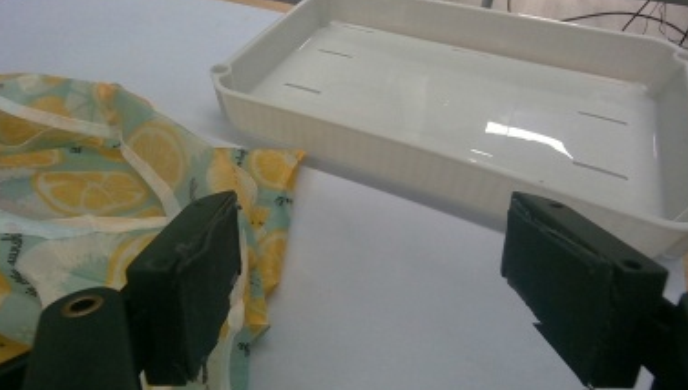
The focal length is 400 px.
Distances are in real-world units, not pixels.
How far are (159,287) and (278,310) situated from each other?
0.150 metres

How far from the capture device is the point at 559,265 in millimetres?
78

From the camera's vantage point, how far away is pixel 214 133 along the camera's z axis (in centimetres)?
30.5

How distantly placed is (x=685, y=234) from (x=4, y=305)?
0.980 feet

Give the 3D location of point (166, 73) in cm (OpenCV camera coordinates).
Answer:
(-16.3, -11.2, 36.1)

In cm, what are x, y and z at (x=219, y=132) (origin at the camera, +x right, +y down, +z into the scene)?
(-9.7, -4.9, 30.8)

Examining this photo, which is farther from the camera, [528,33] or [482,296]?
[528,33]

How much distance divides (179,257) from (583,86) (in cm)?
36.8

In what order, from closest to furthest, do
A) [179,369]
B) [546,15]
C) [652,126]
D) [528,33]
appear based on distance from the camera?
[179,369] < [652,126] < [528,33] < [546,15]

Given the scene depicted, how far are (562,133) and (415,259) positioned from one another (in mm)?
164

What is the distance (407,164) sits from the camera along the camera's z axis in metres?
0.249

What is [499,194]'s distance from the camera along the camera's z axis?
0.765 ft

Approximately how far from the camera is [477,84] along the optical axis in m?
0.341

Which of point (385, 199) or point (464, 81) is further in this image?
point (464, 81)

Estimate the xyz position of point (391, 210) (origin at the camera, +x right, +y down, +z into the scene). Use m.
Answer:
(0.030, 0.010, 0.251)

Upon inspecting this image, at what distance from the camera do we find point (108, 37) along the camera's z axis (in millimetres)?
407

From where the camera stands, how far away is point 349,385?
0.184 metres

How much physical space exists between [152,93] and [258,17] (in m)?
0.162

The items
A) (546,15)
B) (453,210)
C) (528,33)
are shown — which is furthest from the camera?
(546,15)

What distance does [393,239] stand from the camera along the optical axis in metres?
0.237

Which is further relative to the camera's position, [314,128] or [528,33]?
[528,33]

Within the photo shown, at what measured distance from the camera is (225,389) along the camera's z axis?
0.149 meters

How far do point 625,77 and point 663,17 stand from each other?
1972 millimetres
